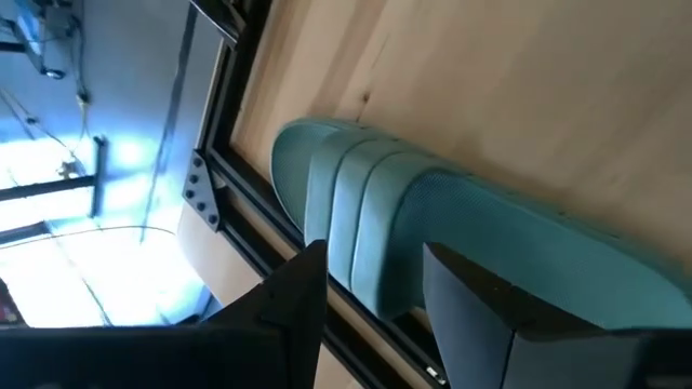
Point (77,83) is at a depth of 253.5 centimetres.
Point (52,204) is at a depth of 289.0 centimetres.
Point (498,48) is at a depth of 19.3 centimetres.
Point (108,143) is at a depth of 251.4 centimetres.
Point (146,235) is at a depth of 252.4 centimetres.
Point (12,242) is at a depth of 263.6 centimetres.
